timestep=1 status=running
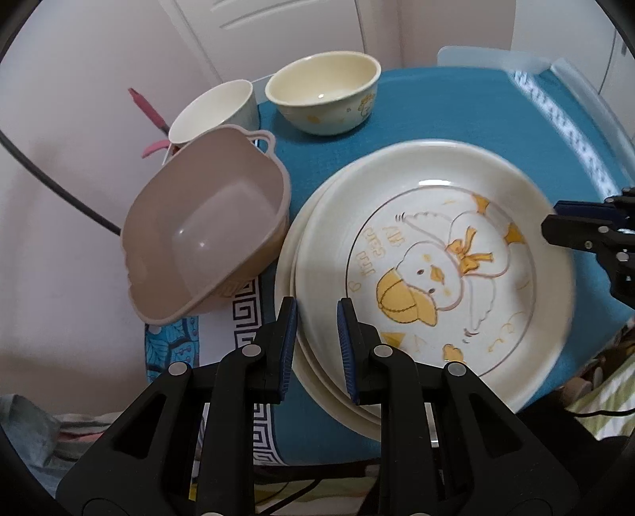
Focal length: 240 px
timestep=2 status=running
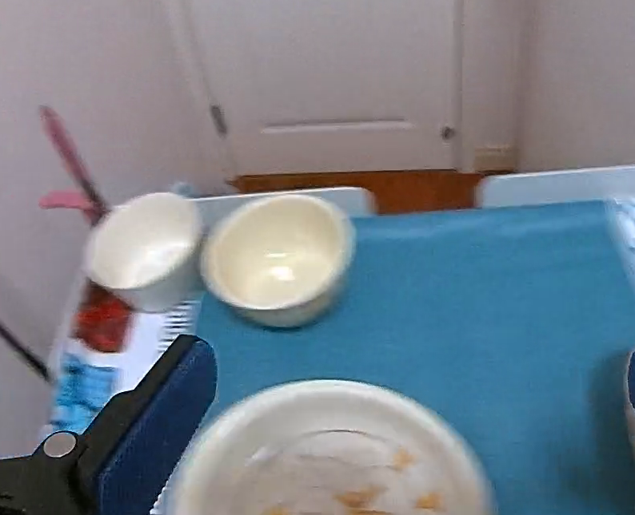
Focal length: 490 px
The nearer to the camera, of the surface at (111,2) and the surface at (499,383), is the surface at (499,383).
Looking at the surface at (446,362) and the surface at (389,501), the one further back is the surface at (446,362).
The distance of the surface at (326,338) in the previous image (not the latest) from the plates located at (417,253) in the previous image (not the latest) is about 8.6 cm.
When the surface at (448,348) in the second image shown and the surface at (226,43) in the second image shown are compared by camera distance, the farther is the surface at (226,43) in the second image shown.
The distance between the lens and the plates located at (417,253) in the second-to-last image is 16.0 cm.
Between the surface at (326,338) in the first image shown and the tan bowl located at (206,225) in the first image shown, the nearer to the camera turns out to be the surface at (326,338) in the first image shown.
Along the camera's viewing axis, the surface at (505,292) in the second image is 37.8 cm out.
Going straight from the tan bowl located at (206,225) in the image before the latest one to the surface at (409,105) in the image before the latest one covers 26.5 cm.
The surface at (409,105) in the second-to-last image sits 23.2 cm from the camera.
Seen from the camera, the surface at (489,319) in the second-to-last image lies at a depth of 13.6 cm.
